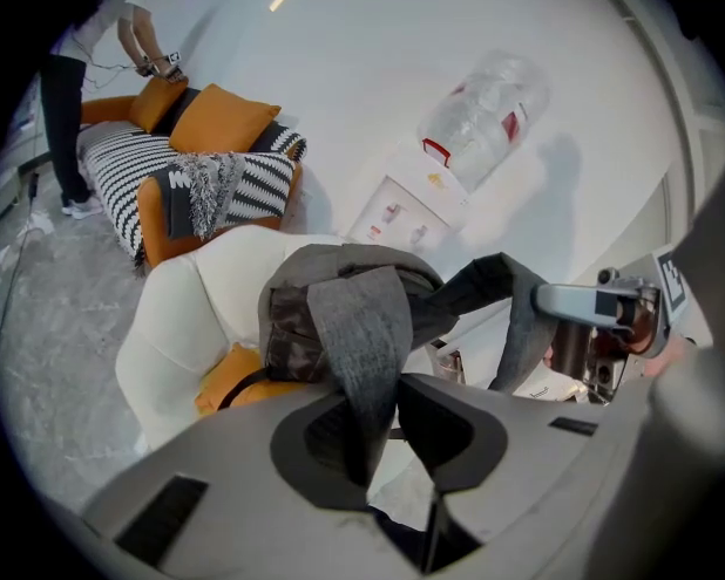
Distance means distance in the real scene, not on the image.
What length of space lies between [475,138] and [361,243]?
467mm

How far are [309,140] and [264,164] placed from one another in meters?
0.312

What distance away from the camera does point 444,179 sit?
15.35 inches

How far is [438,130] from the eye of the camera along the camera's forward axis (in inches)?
14.50

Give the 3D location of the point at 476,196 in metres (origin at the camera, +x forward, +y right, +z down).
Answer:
(0.629, 0.496, -0.413)

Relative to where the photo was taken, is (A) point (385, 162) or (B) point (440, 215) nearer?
(B) point (440, 215)

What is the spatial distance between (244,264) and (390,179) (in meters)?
0.450

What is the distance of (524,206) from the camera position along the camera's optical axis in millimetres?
580

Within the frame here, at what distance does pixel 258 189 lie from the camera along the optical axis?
1.621 ft

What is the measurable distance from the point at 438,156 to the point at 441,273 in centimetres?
61.4

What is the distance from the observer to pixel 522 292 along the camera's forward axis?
10.8cm

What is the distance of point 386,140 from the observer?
584mm

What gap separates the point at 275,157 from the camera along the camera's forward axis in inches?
20.80

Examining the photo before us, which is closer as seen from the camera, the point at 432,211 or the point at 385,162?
the point at 432,211

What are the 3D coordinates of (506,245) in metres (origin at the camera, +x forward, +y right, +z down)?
(0.714, 0.717, -0.224)

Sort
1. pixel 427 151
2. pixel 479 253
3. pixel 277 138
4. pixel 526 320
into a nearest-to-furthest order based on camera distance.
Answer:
pixel 526 320, pixel 427 151, pixel 277 138, pixel 479 253

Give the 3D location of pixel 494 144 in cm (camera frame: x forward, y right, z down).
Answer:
(32.7, 36.1, -40.7)

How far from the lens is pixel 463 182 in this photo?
449 millimetres

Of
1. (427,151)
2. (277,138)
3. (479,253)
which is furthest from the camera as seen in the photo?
(479,253)

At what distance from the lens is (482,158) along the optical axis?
0.366 metres

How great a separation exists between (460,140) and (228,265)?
2.308 ft

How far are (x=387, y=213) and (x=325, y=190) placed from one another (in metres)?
0.465
